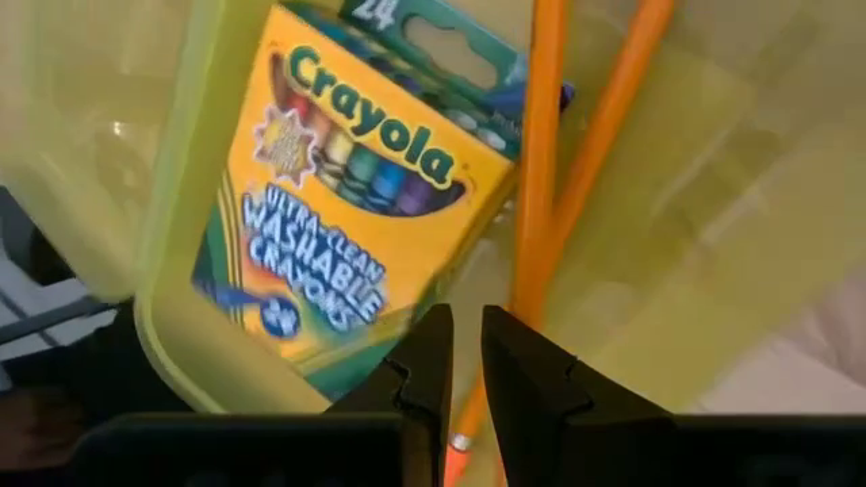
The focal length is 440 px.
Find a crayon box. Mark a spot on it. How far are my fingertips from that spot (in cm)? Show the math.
Where the fingertips would meet: at (473, 322), depth ≈ 10.9 cm
Crayon box: at (368, 177), depth ≈ 11.1 cm
Ahead = object depth - fingertip depth = 11.1 - 10.9 = 0.2 cm
Right of the fingertips ≈ -2.6 cm
Down from the fingertips ≈ -3.6 cm
Straight-line distance = √(ahead² + right² + down²) = √(0.2² + (-2.6)² + (-3.6)²) = 4.4 cm
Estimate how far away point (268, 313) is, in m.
0.143
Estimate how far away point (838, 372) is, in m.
0.109
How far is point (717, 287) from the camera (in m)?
0.114
